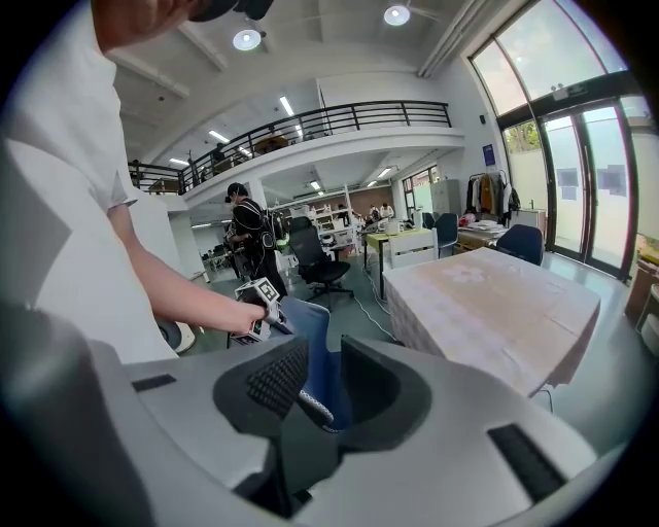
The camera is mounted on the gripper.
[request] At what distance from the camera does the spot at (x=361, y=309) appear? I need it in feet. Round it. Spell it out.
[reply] six feet
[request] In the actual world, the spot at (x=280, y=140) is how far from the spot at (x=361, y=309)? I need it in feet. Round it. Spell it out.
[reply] fourteen feet
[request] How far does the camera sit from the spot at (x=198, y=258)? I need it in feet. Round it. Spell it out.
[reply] sixteen feet
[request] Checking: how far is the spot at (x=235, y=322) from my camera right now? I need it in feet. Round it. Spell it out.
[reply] one foot
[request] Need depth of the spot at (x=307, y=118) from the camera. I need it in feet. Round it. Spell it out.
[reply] ten feet
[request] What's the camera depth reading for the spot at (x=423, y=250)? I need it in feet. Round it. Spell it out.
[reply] three feet
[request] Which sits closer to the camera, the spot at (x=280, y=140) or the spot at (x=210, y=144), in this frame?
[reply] the spot at (x=280, y=140)
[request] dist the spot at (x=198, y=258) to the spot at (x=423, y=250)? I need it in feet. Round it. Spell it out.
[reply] twenty-two feet
